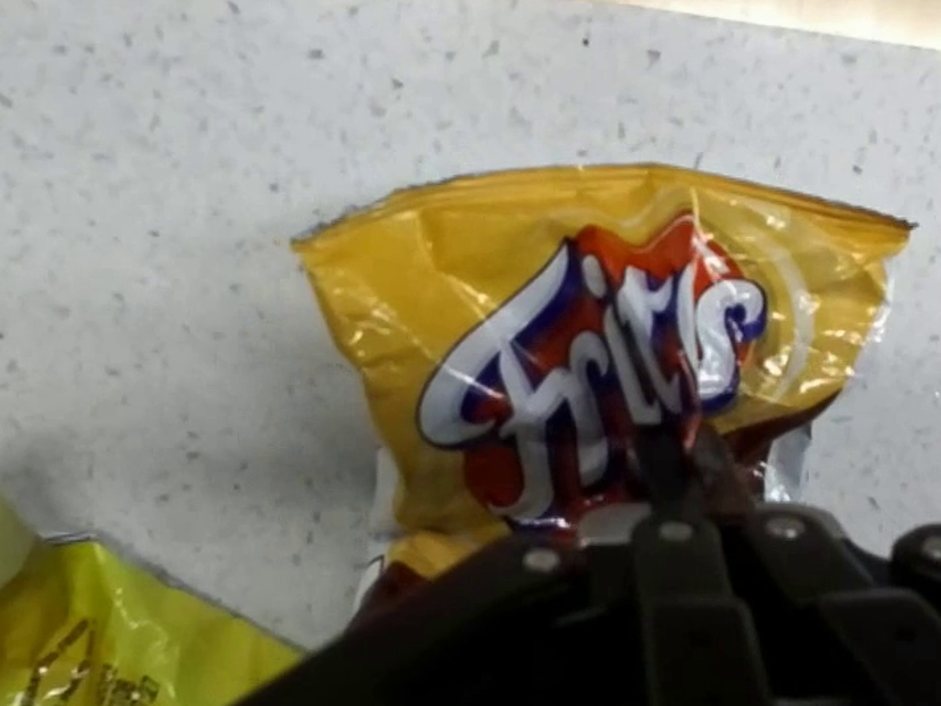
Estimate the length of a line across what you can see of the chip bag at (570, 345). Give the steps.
Physical span ~ 9.0 cm
Edges: (368, 397), (883, 266)
Span in pixels = sqrt((883 - 368)**2 + (397 - 266)**2) = 531 px
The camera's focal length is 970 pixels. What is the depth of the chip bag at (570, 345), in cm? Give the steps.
Depth = focal length * physical span / span in pixels = 970 * 9.0 / 531 = 16.4 cm
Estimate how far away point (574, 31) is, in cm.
18.6
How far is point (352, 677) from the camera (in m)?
0.100
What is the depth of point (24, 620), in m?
0.183
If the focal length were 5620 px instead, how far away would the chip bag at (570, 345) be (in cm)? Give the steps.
Depth = focal length * physical span / span in pixels = 5620 * 9.0 / 531 = 95.3 cm
